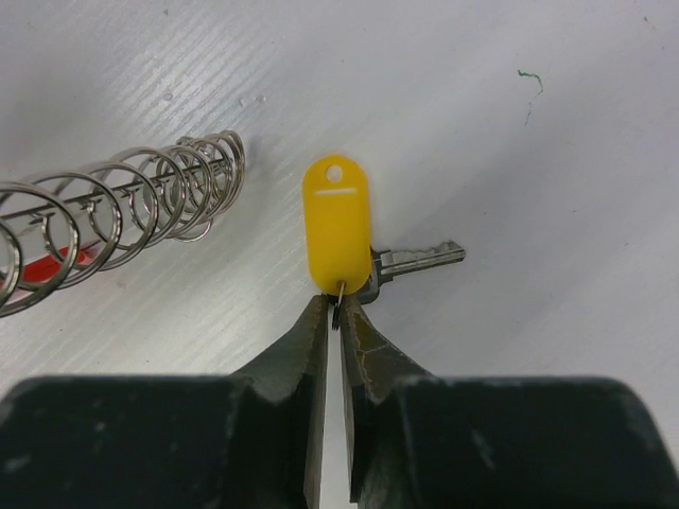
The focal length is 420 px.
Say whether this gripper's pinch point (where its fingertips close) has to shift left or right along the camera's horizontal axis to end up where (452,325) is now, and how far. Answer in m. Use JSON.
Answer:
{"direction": "right", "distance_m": 0.045}

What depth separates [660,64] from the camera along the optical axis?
13.9 centimetres

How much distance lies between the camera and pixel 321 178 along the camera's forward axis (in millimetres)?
139

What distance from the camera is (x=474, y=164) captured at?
144 mm

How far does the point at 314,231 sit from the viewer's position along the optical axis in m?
0.143

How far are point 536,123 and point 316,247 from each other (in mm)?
87

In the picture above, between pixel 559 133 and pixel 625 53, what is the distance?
0.106ft

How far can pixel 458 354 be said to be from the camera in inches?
6.35

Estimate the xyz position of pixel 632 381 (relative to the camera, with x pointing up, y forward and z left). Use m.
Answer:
(-0.052, 0.169, -0.121)

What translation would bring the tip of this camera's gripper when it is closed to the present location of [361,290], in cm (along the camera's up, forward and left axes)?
(0.5, 0.0, -1.0)

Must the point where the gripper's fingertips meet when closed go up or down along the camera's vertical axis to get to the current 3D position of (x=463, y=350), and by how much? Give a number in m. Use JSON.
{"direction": "down", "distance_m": 0.020}

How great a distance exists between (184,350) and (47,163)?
0.078 m

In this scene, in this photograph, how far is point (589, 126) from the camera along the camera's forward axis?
0.469 ft

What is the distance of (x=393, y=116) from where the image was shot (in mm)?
138

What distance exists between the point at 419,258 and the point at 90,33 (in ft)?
0.422

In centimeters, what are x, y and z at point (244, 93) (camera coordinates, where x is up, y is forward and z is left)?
(5.2, 13.3, 3.1)

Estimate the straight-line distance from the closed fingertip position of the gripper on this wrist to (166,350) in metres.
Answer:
0.065

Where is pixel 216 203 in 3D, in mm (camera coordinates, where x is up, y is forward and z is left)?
(16, 129, 38)

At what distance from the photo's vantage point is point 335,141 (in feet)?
0.455

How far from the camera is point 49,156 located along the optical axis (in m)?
0.134

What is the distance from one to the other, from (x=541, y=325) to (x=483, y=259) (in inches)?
1.47

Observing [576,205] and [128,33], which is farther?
[576,205]

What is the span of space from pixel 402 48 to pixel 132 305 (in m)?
0.129
